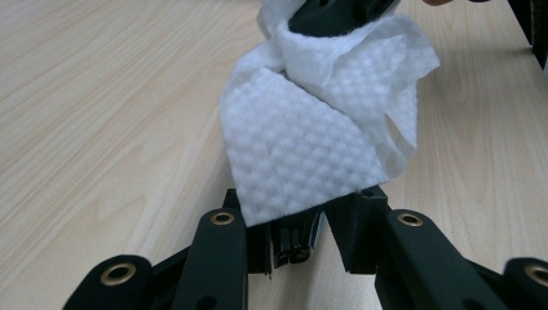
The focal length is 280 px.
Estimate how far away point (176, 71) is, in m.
0.21
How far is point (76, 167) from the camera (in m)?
0.16
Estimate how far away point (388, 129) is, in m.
0.08
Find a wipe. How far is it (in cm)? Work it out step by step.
Pixel: (318, 98)
Endpoints: (221, 104), (415, 134)
Size in pixels = √((415 - 221)² + (134 - 104)²) = 196 px
Actual size ≈ 6.1 cm
Distance from the camera = focal length × actual size / size in pixels = 280 × 6.1 / 196 = 8.7 cm
